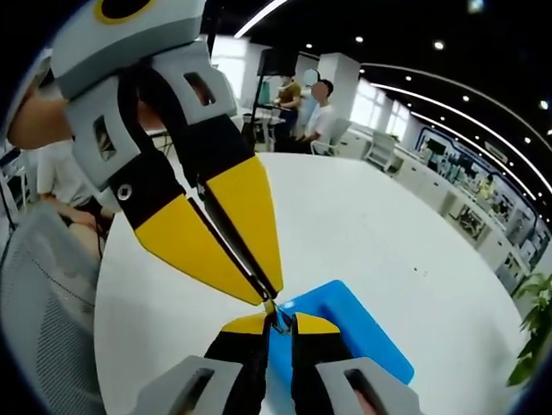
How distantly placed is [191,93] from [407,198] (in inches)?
34.94

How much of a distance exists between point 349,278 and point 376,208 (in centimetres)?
33.4

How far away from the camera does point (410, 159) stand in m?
2.105

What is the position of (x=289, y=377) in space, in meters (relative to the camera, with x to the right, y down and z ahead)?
(0.013, 0.167, 0.130)

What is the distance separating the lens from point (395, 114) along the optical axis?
171.07 inches

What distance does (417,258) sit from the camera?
36.3cm

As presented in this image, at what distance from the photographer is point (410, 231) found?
1.522ft

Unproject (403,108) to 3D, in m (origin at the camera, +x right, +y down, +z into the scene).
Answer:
(3.867, -3.129, 4.275)

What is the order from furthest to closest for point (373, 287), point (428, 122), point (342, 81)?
point (428, 122), point (342, 81), point (373, 287)

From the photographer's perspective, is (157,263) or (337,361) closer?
(337,361)

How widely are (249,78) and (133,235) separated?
13.442 feet

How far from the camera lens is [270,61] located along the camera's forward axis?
1463 mm

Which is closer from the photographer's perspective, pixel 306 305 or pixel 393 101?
pixel 306 305

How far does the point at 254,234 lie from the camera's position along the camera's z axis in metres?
0.063

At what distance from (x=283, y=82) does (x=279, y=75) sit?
655mm

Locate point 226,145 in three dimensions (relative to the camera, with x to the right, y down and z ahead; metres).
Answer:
(-0.017, -0.022, 0.062)

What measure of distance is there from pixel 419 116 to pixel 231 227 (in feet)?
22.658

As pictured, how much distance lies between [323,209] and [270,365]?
14.86 inches

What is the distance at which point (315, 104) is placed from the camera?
6.272 ft

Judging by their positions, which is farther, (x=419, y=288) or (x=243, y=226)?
(x=419, y=288)

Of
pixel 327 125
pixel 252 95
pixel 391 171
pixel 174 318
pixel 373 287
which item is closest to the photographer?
pixel 174 318

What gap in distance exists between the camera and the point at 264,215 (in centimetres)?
6.4

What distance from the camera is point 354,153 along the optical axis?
2.761 meters
